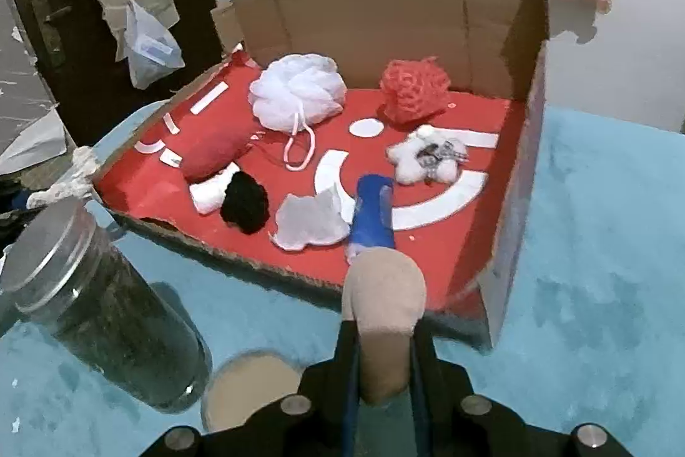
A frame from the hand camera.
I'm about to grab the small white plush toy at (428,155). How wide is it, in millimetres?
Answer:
around 62 mm
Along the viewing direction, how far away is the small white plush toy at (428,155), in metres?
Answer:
around 0.282 m
